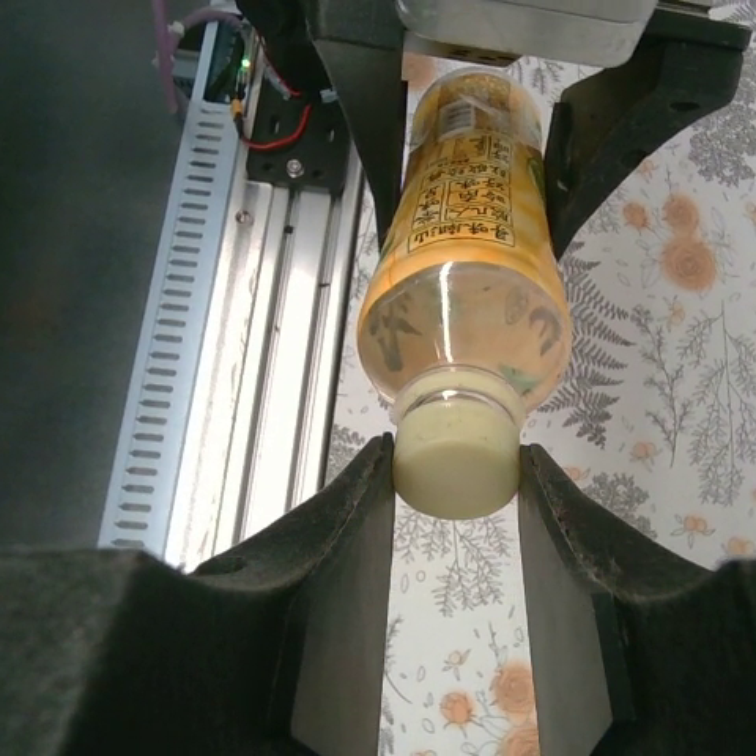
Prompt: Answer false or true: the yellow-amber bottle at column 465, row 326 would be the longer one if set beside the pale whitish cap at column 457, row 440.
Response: true

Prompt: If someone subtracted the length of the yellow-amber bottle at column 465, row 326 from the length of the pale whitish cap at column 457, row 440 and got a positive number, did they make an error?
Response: yes

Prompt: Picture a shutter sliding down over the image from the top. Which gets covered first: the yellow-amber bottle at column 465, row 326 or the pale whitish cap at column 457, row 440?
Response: the yellow-amber bottle

